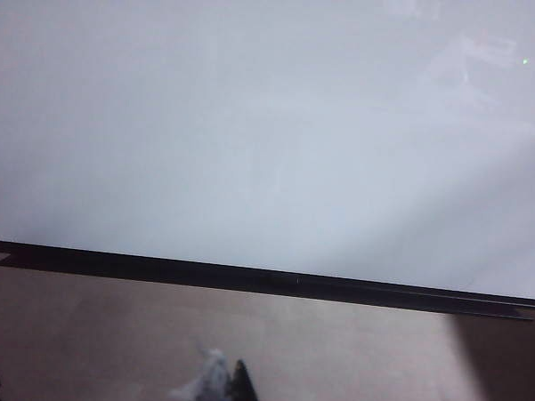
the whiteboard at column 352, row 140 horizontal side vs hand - right
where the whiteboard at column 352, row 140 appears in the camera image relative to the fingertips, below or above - above
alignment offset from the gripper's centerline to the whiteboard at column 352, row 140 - 3.5 in right; 1.9 in down
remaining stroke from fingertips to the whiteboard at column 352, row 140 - 12.5 in
